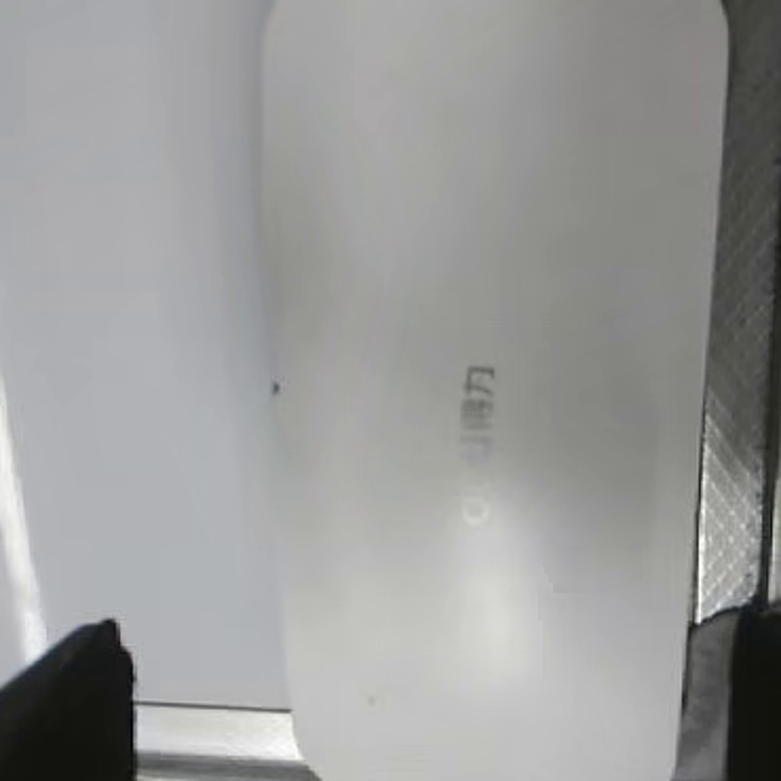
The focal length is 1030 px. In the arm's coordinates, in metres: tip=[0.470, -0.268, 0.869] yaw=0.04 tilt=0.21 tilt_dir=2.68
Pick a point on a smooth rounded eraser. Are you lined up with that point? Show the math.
Smooth rounded eraser: pixel (486, 402)
Going straight down, the gripper lands at: (468, 554)
Offset right in the picture ≈ 0.002 m
Offset up in the picture ≈ 0.024 m
Picture right, in the arm's axes = (cos(yaw), sin(yaw)) = (cos(0.04), sin(0.04)) = (0.999, 0.040)
Picture up, in the arm's axes = (-sin(yaw), cos(yaw)) = (-0.040, 0.999)
Move = offset right × picture right + offset up × picture up = 0.002 × (0.999, 0.040) + 0.024 × (-0.040, 0.999) = (0.001, 0.024) m
Goal = tip + move = (0.470, -0.268) + (0.001, 0.024) = (0.471, -0.244) m
Length of the move = √(0.001² + 0.024²) = 0.024 m
Lined up (within 0.02 m)? 0.024 ≥ 0.02, so no
